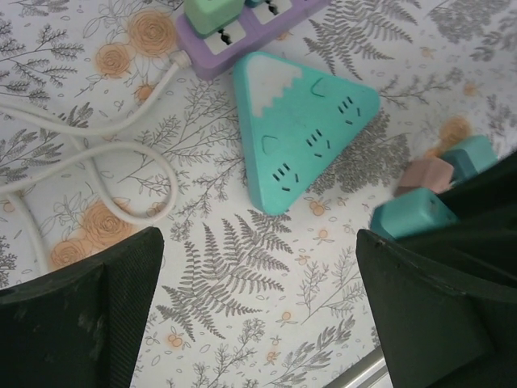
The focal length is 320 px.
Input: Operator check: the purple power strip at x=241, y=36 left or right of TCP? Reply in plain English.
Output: Pretty sure it's left.
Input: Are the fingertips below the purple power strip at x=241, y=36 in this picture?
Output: Yes.
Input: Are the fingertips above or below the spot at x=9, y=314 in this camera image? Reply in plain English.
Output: The fingertips appear above the spot at x=9, y=314 in the camera image.
